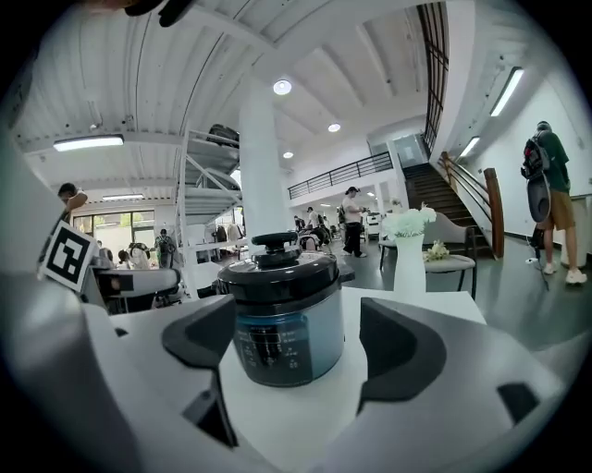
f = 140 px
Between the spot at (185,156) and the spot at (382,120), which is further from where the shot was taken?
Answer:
The spot at (382,120), I'd say.
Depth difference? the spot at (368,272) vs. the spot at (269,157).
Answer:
Looks like 0.95 m.
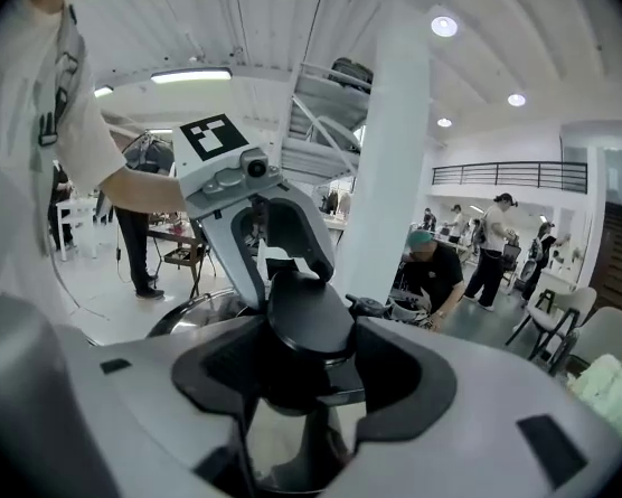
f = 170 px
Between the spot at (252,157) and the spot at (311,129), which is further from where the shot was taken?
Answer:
The spot at (311,129), I'd say.
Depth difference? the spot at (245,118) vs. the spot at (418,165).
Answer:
Looks like 2.56 m.
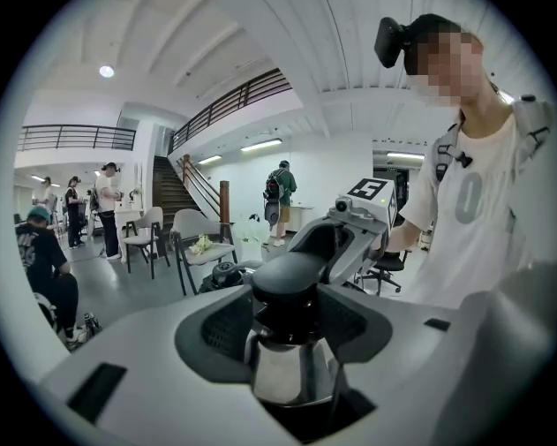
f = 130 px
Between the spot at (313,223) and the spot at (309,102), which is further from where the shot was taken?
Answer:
The spot at (309,102), I'd say.
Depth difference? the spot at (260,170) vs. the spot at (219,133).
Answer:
Looks like 1.00 m.
